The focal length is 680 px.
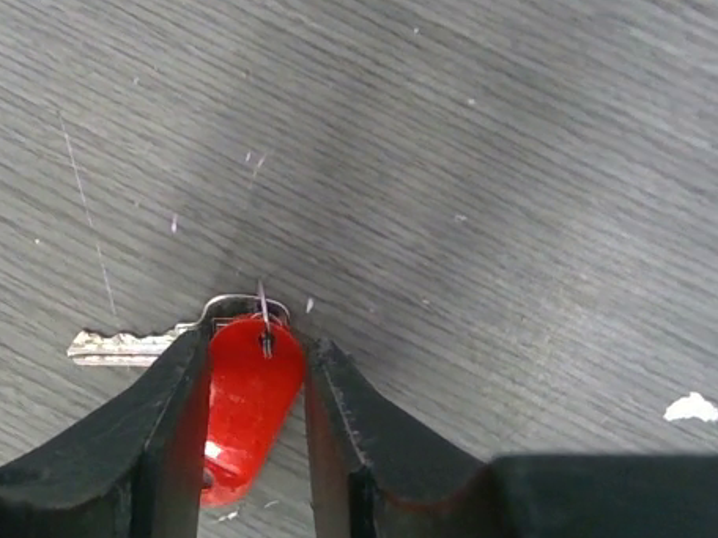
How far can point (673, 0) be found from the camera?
0.136m

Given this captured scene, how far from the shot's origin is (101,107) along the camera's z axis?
5.58 inches

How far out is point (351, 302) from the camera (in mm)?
149

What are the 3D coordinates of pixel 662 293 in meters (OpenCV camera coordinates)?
(0.061, 0.005, 0.148)

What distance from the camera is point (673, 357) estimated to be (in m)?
0.150

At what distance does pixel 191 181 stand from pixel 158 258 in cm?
1.9

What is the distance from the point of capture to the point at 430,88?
0.140m

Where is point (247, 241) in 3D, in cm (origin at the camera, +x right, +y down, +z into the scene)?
(-2.4, -0.6, 14.7)

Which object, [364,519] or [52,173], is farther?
[52,173]

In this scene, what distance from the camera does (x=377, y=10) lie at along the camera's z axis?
0.137 meters

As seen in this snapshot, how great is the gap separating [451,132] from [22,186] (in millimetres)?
95

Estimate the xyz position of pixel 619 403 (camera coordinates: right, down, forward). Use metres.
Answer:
(0.055, 0.029, 0.152)

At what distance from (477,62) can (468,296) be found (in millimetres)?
48

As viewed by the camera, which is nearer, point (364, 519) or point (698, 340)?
point (364, 519)

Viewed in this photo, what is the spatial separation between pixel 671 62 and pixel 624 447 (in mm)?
80

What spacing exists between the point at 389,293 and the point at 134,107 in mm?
68

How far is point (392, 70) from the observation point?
140 millimetres

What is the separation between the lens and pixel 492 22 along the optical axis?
0.138m

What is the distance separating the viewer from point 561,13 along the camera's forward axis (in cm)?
13.7

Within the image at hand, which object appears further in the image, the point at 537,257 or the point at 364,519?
the point at 537,257
